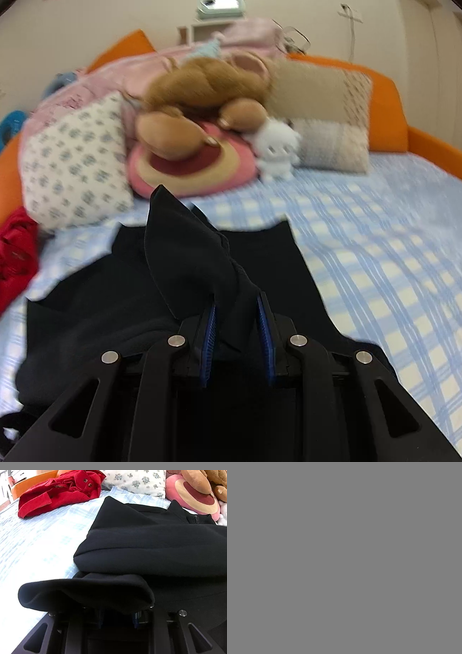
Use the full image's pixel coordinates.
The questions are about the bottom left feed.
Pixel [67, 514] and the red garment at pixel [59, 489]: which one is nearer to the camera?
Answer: pixel [67, 514]
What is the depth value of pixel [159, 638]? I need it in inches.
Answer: 1.8 inches
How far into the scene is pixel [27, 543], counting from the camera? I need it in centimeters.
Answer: 20.1 centimeters
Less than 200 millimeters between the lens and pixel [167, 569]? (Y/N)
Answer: Y
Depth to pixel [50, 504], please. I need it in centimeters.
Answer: 28.0 centimeters
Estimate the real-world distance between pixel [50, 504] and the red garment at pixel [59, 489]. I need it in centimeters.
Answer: 8.1 centimeters
